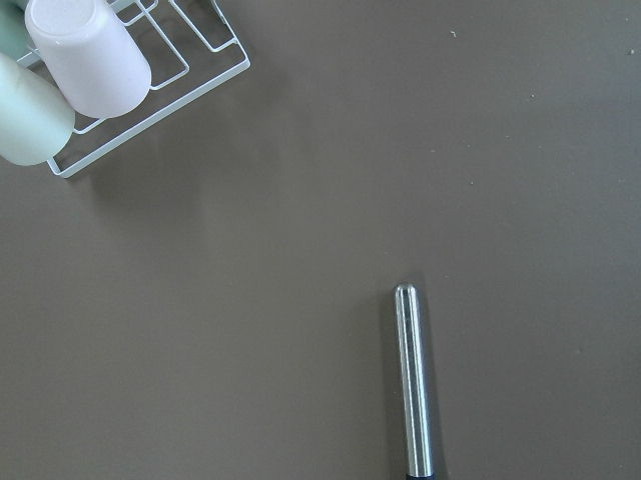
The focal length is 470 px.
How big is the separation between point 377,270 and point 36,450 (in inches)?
15.04

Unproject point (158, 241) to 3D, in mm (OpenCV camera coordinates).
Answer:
(-164, -1, 472)

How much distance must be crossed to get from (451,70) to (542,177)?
14.1 centimetres

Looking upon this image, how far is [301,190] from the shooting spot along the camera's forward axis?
1.539 feet

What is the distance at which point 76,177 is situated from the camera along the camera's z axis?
0.48 metres

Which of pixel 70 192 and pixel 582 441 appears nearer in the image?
pixel 582 441

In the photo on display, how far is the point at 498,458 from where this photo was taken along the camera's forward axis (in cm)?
43.7

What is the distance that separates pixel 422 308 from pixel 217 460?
0.25 meters

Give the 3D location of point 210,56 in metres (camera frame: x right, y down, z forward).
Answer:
(-0.114, -0.194, 0.484)

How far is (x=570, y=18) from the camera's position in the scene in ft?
1.54

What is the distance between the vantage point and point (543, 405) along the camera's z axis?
0.44m

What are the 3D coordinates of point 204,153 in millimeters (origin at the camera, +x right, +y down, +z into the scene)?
(-119, -92, 478)

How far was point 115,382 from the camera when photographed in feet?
1.51

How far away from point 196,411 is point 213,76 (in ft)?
1.11

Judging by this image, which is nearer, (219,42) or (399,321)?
(399,321)

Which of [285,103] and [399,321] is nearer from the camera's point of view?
[399,321]

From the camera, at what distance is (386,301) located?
1.494 ft

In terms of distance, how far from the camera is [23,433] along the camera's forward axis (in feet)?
1.51

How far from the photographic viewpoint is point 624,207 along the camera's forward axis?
0.45 meters

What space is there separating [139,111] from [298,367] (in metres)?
0.31

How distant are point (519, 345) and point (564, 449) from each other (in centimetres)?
10.4
